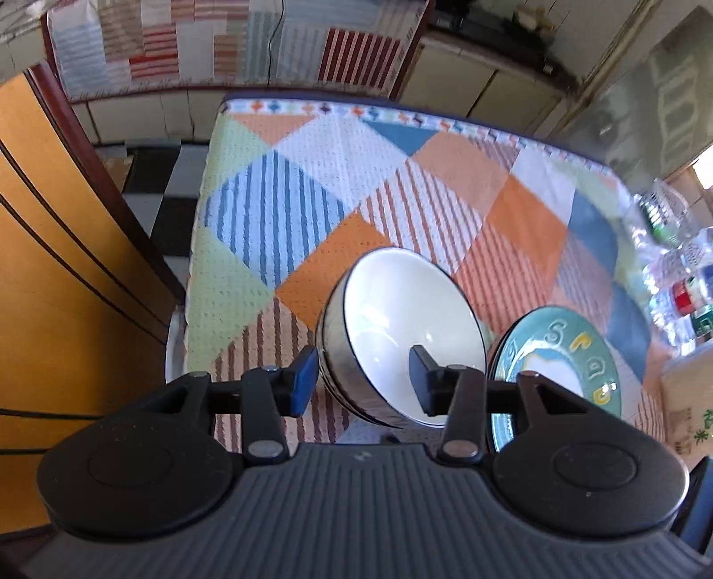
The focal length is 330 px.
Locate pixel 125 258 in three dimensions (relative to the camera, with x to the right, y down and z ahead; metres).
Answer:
(-0.294, -0.021, 0.341)

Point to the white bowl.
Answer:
(403, 330)

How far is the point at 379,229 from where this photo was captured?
0.341m

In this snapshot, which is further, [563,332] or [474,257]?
[474,257]

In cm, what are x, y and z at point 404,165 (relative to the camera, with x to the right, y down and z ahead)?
(5.4, -13.5, 39.2)

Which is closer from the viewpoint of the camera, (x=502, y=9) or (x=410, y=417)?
(x=410, y=417)

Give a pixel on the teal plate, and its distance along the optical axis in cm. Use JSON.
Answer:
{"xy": [562, 352], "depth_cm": 30.8}

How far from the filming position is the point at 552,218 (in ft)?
1.411

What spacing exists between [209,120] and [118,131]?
42.5 centimetres

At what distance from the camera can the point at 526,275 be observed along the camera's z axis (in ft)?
1.207

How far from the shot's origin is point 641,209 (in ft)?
1.460

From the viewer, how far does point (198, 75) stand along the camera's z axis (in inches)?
36.18

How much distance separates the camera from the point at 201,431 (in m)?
0.061

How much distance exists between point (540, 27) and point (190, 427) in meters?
1.607

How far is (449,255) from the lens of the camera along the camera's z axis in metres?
0.350

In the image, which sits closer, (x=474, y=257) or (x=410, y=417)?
(x=410, y=417)

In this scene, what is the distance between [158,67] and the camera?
2.722 feet

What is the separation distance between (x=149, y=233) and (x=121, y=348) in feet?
2.934

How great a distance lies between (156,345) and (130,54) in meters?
1.035
